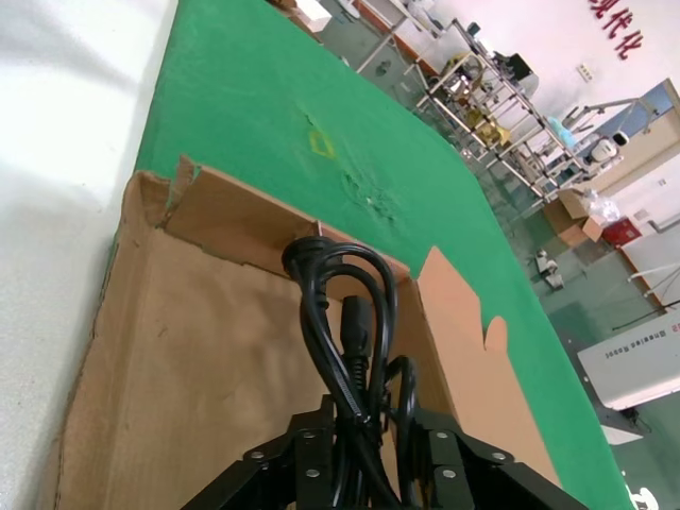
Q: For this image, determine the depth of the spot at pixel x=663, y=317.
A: 192.6 centimetres.
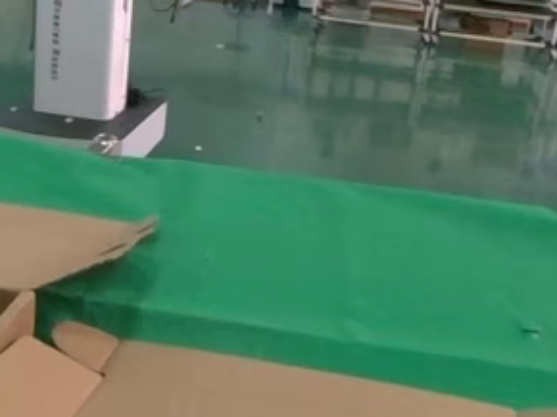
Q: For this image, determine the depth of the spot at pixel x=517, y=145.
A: 401.3 centimetres.
